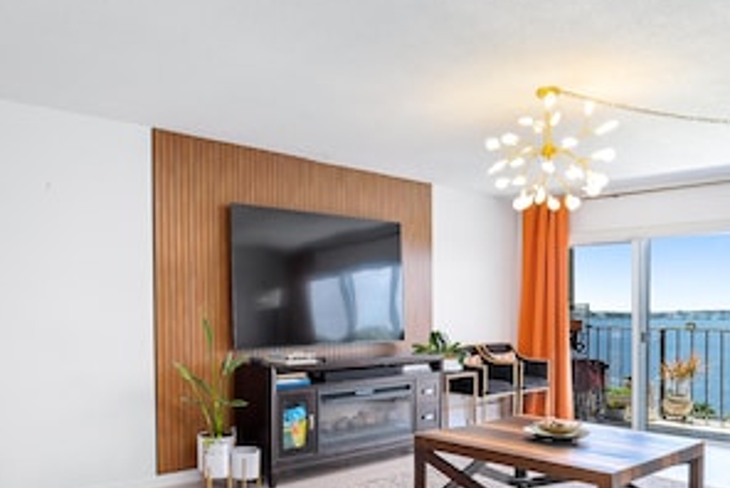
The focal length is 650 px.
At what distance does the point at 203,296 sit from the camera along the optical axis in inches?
173

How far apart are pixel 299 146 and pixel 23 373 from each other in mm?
2507

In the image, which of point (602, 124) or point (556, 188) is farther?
point (556, 188)

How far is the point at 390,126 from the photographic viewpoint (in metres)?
4.46

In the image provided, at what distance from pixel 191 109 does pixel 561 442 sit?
2800 millimetres

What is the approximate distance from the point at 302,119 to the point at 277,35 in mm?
1277

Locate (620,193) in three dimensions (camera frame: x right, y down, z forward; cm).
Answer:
(237, -42, 672)

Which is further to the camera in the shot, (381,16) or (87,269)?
(87,269)

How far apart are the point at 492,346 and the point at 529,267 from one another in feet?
3.04

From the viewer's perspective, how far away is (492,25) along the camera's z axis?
293 cm

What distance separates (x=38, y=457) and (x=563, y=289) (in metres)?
5.16

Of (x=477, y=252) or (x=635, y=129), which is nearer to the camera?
(x=635, y=129)

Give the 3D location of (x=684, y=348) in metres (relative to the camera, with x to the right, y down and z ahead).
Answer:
(2.95, 1.04, 6.51)

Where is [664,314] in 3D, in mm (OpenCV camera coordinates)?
(2775, 721, 6551)

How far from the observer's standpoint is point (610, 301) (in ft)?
22.5

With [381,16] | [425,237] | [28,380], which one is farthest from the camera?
[425,237]

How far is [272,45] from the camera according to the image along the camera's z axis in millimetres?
3037

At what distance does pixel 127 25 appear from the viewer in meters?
2.76

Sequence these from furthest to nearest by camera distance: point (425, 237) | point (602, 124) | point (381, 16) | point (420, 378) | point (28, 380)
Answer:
point (425, 237), point (420, 378), point (602, 124), point (28, 380), point (381, 16)

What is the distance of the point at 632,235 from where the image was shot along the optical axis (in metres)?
6.64

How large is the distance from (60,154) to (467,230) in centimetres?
417

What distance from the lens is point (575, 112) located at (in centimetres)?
416

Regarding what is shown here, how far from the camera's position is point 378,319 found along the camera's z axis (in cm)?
553
